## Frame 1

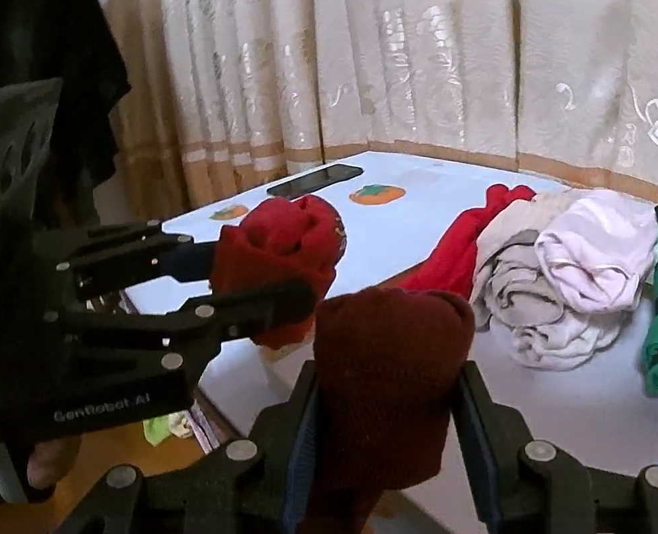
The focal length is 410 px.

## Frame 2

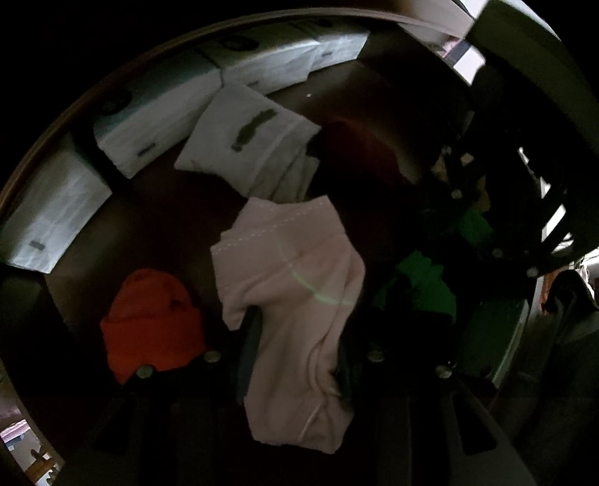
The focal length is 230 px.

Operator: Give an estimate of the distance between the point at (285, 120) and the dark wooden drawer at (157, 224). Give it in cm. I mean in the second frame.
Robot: 11 centimeters
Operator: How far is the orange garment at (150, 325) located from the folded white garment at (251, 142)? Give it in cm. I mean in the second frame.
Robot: 12 centimeters
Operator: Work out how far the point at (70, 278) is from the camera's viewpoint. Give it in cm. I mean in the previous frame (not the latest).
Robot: 15 centimeters
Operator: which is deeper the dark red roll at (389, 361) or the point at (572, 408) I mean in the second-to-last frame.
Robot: the point at (572, 408)
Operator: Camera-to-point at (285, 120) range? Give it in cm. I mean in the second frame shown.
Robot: 12 centimeters
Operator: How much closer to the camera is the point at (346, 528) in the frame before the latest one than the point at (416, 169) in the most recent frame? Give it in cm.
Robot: 7 centimeters
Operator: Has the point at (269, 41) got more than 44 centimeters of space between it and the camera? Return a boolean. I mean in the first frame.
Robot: true
